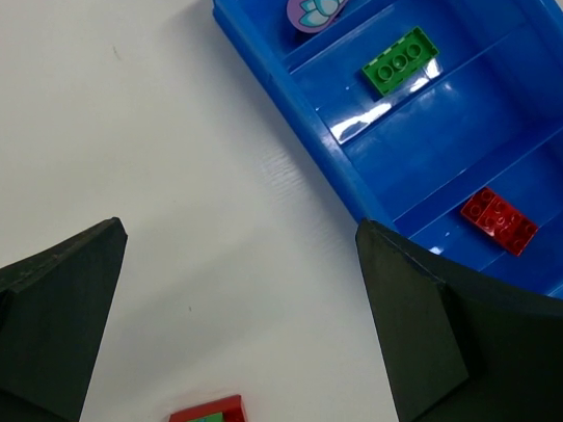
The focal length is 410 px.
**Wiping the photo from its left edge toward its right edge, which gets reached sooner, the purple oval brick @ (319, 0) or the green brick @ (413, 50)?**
The purple oval brick

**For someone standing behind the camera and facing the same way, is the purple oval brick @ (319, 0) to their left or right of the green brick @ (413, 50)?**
Left

